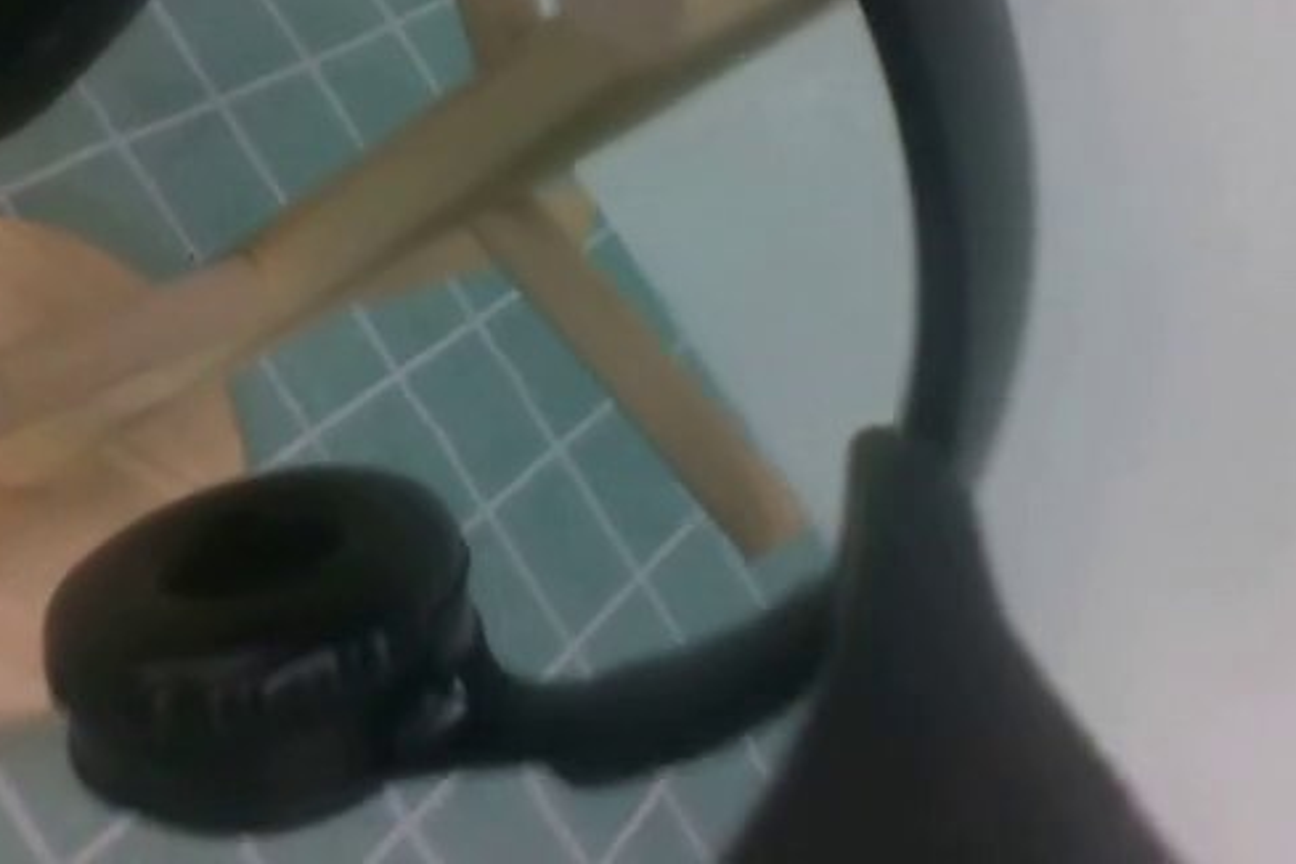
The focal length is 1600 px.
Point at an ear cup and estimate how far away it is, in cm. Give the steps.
Pixel: (250, 653)
Edge pixels: (66, 709), (467, 600)
Apparent size = sqrt((467 - 66)**2 + (709 - 600)**2) = 416 px
Actual size ~ 6.1 cm
Distance from the camera = focal length * actual size / apparent size = 1600 * 6.1 / 416 = 23.5 cm
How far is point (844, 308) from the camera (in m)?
0.559
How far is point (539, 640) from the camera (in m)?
0.493
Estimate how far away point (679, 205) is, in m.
0.574
